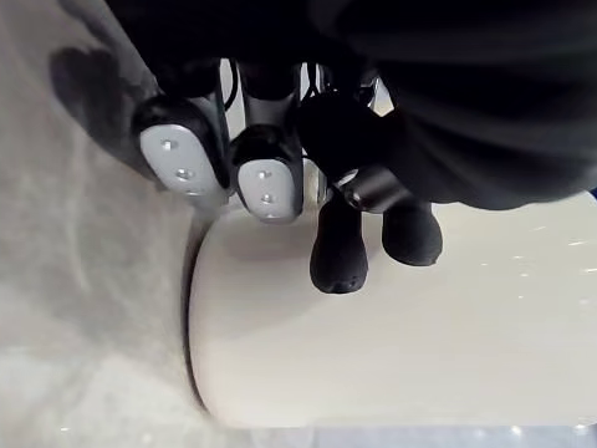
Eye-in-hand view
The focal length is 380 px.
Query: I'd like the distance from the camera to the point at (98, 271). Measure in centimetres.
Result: 10
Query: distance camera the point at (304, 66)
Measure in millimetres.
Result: 97
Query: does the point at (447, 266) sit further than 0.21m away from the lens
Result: no
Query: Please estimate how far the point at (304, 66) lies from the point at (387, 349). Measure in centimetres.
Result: 9
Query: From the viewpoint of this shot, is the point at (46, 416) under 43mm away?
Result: no
